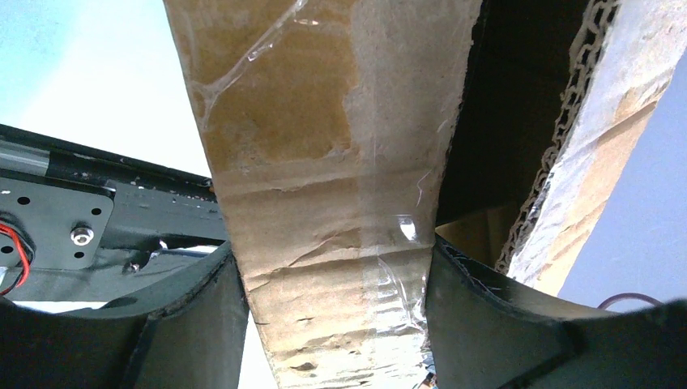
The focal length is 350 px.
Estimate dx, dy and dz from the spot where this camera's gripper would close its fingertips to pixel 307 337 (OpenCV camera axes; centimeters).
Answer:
(-1.0, 2.9, -3.5)

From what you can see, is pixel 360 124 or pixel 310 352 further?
pixel 310 352

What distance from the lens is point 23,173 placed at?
0.751 feet

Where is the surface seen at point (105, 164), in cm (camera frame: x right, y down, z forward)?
(-17.7, -2.3, 25.4)

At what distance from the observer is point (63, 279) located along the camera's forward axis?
26.9cm

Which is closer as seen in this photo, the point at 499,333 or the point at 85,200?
the point at 499,333

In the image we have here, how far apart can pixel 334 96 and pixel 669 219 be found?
0.854 metres

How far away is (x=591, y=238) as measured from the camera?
737 millimetres

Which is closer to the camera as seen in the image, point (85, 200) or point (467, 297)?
point (467, 297)

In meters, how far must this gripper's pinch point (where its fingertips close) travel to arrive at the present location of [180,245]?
0.227

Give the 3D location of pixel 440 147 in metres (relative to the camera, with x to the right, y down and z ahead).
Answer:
(0.024, -0.012, 0.087)

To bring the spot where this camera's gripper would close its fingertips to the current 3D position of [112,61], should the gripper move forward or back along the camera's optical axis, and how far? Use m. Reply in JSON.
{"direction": "forward", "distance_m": 0.076}

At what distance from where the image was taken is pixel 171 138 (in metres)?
0.271

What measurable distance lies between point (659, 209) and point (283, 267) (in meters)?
0.850

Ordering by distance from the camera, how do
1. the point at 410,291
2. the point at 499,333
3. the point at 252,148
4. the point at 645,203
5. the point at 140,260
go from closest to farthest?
the point at 499,333
the point at 252,148
the point at 410,291
the point at 140,260
the point at 645,203

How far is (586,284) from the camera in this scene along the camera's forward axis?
72.9 centimetres

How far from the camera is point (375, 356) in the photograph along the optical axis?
0.415 feet

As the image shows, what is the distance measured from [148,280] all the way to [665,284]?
33.37 inches

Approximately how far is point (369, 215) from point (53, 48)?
0.767 feet

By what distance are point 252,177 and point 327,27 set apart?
0.036 metres

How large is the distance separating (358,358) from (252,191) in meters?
0.078

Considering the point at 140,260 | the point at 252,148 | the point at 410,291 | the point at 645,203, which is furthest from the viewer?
the point at 645,203

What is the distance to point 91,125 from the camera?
23.7cm

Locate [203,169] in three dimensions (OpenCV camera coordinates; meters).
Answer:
(-0.123, -0.022, 0.299)

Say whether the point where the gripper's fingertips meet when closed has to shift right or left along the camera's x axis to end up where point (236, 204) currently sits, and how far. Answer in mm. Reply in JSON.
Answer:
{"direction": "left", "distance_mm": 24}

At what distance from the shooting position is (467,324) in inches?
2.80

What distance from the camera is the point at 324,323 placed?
0.368 feet
